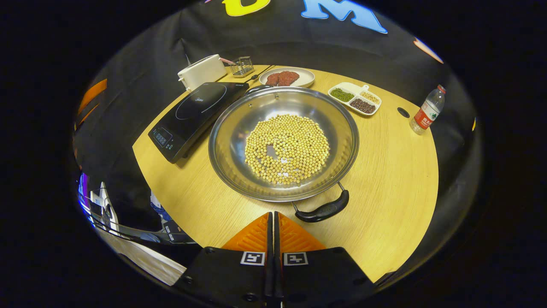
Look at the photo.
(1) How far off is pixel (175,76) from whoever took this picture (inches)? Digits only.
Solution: 25.4
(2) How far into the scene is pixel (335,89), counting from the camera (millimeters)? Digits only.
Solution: 368
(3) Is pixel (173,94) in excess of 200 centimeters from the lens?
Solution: no
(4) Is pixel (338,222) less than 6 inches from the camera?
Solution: no
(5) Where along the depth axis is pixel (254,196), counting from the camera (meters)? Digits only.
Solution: 0.179
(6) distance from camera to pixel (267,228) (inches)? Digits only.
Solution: 4.1
